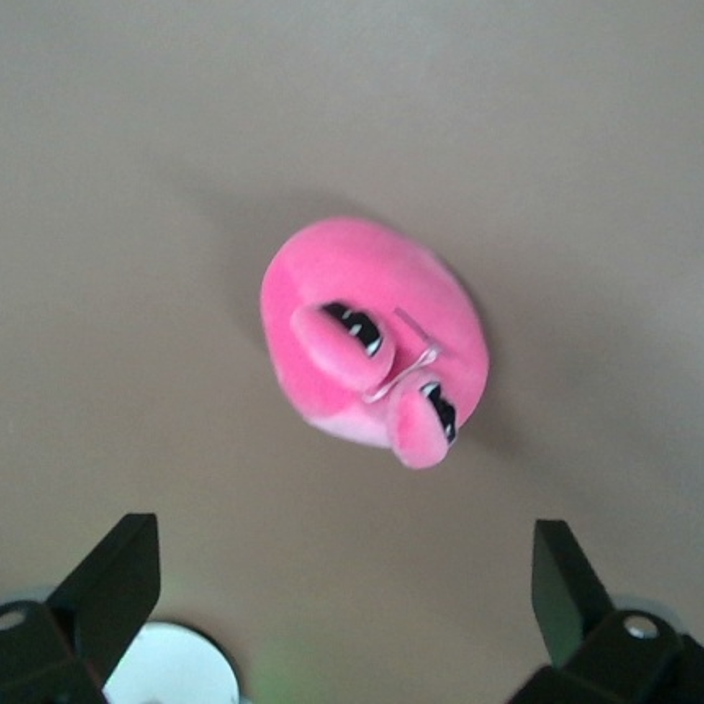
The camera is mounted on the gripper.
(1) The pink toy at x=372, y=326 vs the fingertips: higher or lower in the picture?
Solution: higher
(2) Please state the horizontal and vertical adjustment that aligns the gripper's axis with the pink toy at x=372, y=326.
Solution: 2 millimetres to the right, then 38 millimetres up
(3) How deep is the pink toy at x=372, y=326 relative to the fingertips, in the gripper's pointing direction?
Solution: 216 millimetres
